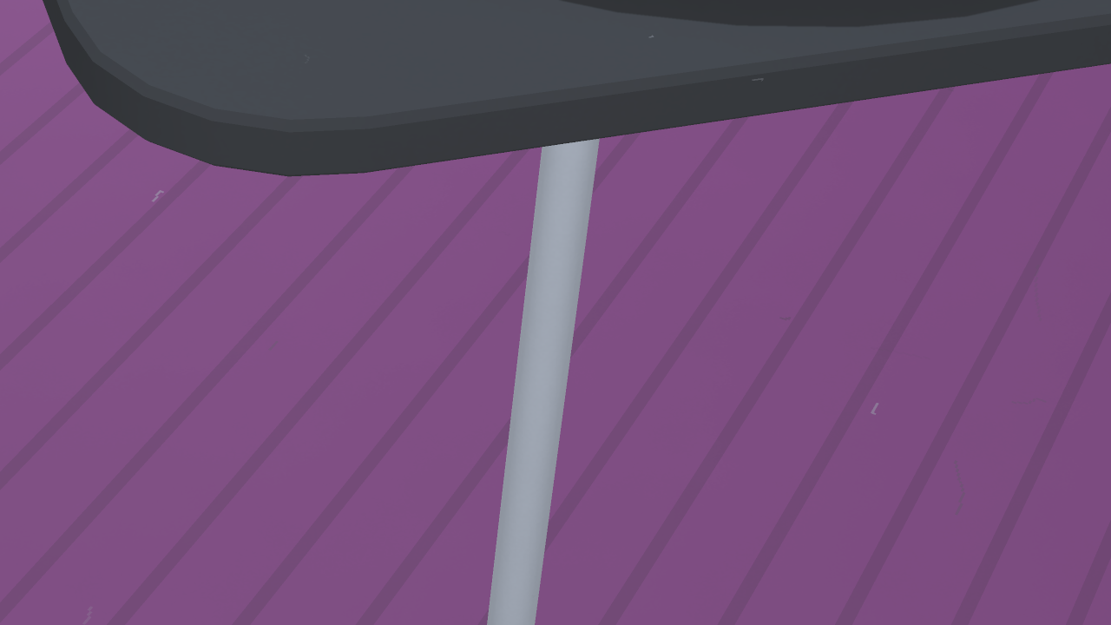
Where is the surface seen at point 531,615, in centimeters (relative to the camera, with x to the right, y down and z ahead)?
(-0.5, 6.0, 49.0)

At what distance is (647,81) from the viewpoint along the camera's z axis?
290mm

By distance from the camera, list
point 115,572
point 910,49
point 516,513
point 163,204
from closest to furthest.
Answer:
point 910,49 < point 516,513 < point 115,572 < point 163,204

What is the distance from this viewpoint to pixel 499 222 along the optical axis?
0.743 m

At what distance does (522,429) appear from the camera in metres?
0.456

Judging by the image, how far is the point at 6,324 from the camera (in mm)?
687

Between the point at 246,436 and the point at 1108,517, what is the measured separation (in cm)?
23.4

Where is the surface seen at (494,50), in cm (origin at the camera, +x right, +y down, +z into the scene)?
(-0.7, -3.1, 29.1)

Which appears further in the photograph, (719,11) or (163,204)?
(163,204)

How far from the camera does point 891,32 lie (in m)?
0.302

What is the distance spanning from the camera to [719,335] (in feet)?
2.339

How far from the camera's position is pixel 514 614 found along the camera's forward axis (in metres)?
0.488

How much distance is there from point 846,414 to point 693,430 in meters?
0.045

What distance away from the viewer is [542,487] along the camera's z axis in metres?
0.466

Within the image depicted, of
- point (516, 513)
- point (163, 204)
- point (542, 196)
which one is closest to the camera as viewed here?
point (542, 196)

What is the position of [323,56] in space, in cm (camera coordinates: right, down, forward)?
(-2.7, -3.0, 28.7)

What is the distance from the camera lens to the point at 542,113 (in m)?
0.286

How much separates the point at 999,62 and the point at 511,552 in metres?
0.197

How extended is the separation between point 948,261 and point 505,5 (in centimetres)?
46.8

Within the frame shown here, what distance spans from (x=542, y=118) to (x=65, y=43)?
57mm

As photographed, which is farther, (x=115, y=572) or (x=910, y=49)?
(x=115, y=572)
